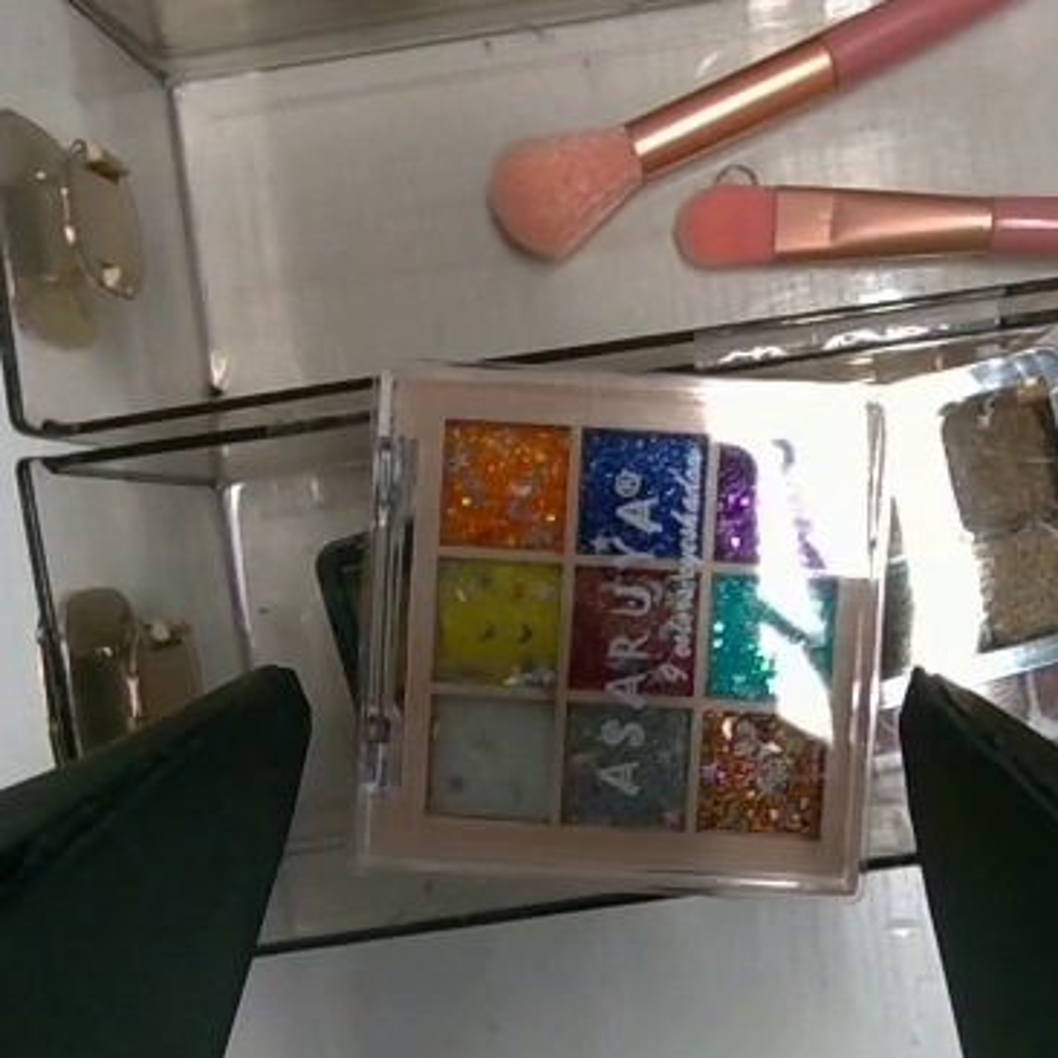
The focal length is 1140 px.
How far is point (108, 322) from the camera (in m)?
0.188
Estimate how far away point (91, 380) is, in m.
0.179
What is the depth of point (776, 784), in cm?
16.0
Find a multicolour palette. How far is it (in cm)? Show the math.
Position in the image: (622, 625)
Endpoints: (616, 876), (633, 379)
Size in the image = √((633 − 616)² + (876 − 379)²) = 497 px
Physical size ≈ 7.0 cm
Distance = focal length × physical size ÷ size in the image = 1140 × 7.0 ÷ 497 = 16.1 cm
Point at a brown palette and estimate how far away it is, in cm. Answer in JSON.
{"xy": [1024, 542], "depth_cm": 18.9}
